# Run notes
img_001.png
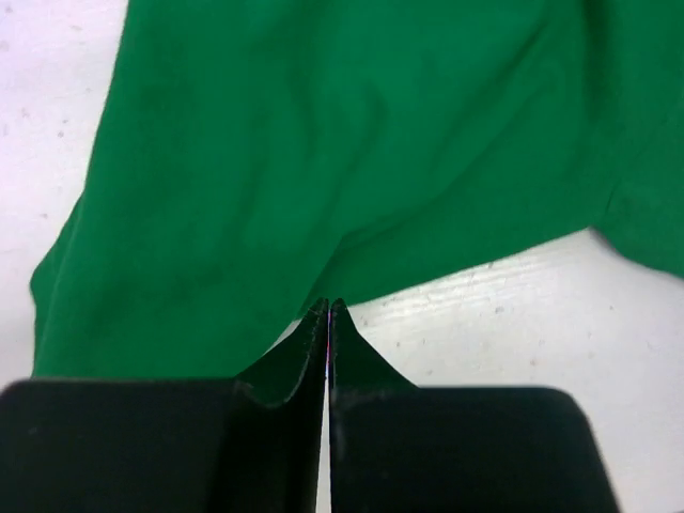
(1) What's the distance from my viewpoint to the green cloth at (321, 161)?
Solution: 8.0 in
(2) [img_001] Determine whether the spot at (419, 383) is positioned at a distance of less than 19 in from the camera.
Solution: yes
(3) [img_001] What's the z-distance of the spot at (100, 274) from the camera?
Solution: 7.3 in
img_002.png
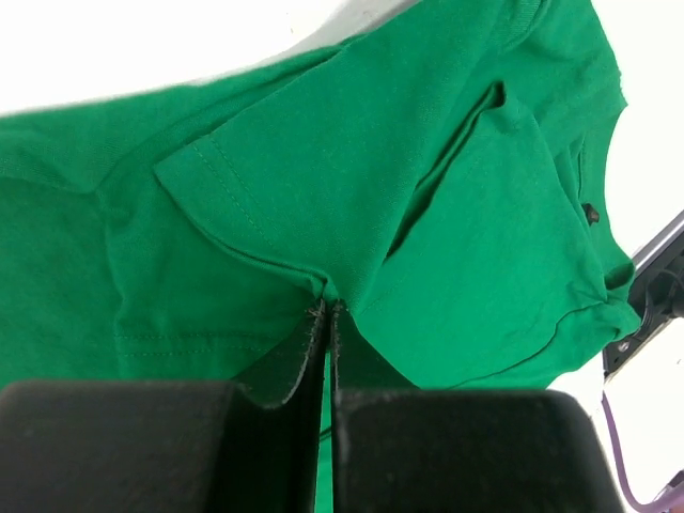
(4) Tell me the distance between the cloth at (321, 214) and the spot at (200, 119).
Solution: 2.2 in
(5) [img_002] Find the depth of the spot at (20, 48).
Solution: 4.5 in
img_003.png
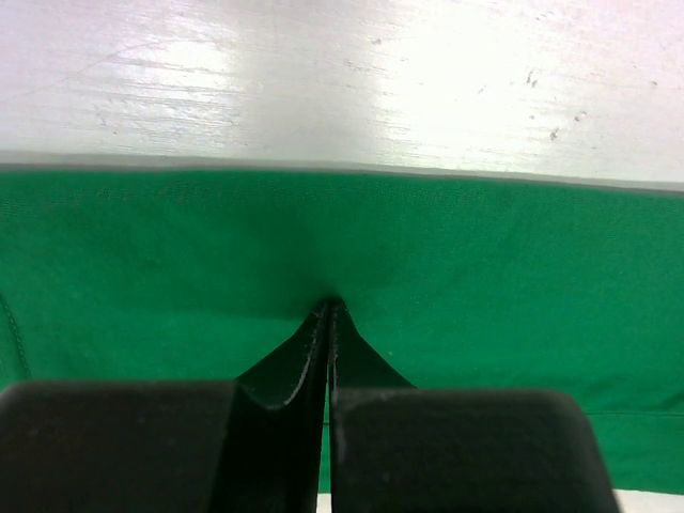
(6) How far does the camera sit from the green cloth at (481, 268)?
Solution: 5.6 in
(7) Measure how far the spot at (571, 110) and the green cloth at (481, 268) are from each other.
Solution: 2.2 in
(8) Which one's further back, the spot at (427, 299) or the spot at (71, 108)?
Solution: the spot at (427, 299)
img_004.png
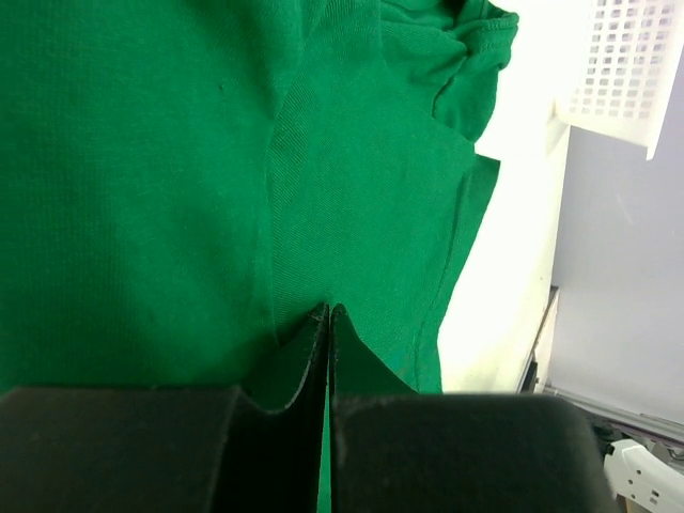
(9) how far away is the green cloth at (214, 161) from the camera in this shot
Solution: 3.7 in
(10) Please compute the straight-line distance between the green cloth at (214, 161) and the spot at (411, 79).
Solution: 4.2 in
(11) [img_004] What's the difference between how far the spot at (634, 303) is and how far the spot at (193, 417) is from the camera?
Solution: 30.0 in
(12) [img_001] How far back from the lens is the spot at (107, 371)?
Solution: 7.7 in
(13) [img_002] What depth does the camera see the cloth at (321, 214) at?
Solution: 6.6 in
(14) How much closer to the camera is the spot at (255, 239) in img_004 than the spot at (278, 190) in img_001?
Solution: 3.6 in
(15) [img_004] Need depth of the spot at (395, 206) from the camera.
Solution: 6.9 in
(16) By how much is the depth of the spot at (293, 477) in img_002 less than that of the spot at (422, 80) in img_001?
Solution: 5.4 in
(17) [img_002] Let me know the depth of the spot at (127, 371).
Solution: 6.0 in
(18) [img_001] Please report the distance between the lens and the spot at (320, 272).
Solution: 8.3 in
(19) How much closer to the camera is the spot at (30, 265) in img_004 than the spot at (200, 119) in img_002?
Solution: 2.8 in
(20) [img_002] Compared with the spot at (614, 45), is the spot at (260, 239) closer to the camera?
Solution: yes
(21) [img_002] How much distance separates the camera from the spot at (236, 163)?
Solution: 5.7 in
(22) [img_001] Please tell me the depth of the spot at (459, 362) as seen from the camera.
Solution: 8.9 in
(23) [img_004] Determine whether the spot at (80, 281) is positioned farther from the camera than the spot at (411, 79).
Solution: no
